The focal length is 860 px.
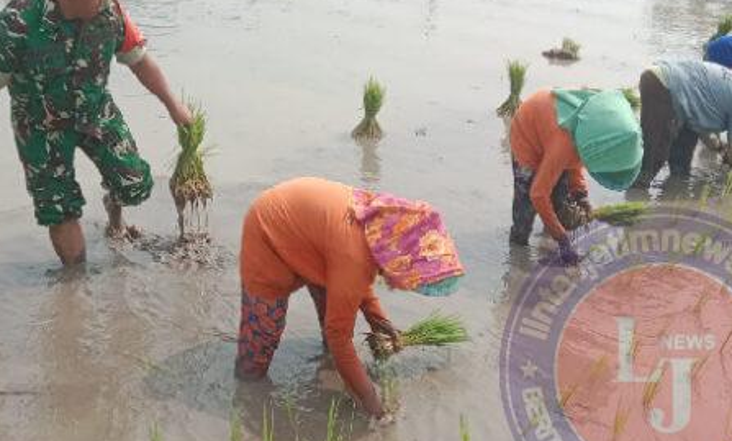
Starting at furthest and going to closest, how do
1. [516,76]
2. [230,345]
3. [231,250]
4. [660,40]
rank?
[660,40] → [516,76] → [231,250] → [230,345]

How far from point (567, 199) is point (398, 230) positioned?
2090mm

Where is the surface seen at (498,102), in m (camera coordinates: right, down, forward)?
(1.08, -0.97, 7.13)

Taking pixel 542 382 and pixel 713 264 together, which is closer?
pixel 542 382

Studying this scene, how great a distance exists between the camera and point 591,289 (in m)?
4.11

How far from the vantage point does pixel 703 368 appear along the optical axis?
3453 millimetres

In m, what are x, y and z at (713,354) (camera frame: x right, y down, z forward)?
(1.39, 0.54, 3.55)

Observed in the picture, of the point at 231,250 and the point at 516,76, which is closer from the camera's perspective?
the point at 231,250

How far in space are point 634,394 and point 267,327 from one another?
140 cm

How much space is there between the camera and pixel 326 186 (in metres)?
2.80

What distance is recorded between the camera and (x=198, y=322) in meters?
3.66

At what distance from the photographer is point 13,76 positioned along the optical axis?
343 centimetres

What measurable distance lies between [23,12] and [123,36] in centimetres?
48

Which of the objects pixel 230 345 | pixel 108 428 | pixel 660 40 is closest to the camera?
pixel 108 428

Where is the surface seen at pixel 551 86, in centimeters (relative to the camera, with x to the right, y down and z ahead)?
(161, -117, 762)

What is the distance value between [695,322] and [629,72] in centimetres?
479

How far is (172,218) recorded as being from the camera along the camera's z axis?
466 cm

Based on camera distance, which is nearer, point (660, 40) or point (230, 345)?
point (230, 345)

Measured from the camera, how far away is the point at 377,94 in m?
5.85

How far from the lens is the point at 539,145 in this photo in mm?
4253

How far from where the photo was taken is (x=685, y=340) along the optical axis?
12.0 feet

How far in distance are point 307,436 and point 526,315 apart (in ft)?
4.45

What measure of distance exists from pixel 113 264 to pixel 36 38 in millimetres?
1195
